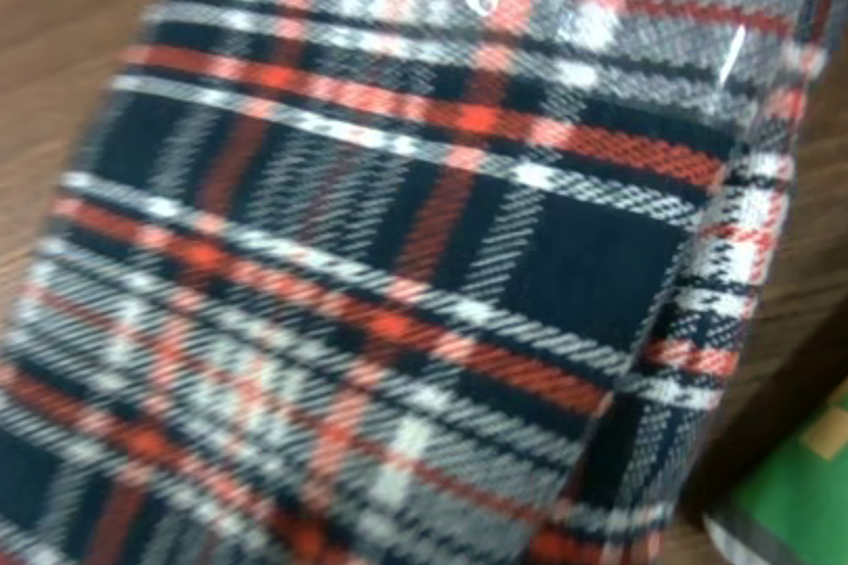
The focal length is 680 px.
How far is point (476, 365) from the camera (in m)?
0.103
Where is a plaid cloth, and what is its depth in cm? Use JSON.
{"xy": [417, 224], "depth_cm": 10.8}
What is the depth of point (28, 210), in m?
0.205
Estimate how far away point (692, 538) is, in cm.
15.2
